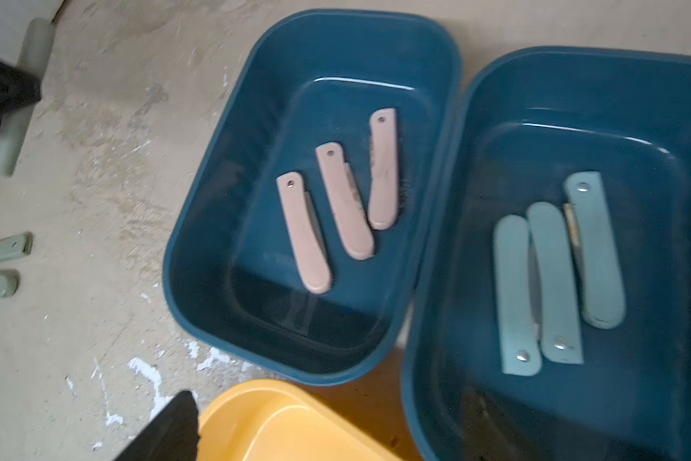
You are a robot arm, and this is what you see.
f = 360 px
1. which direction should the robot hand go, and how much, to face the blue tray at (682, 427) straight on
right by 0.194 metres, then down by 0.100 metres
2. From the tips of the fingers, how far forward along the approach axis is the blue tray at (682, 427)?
approximately 0.065 metres
